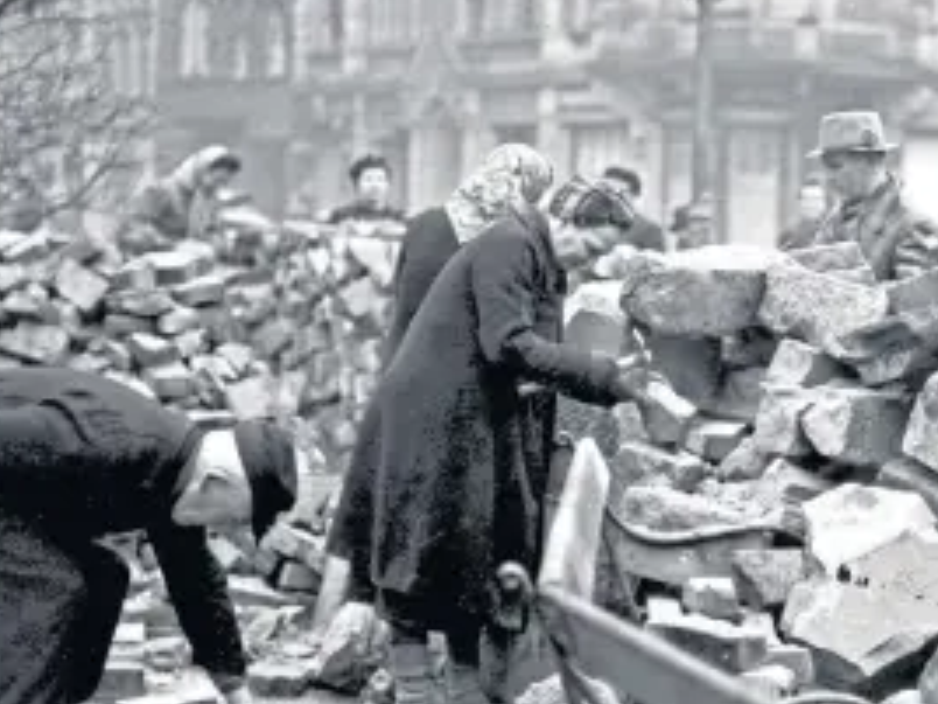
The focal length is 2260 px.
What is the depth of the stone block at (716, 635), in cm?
648.8
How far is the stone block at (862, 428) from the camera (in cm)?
815.6
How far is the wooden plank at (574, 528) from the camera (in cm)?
453.1
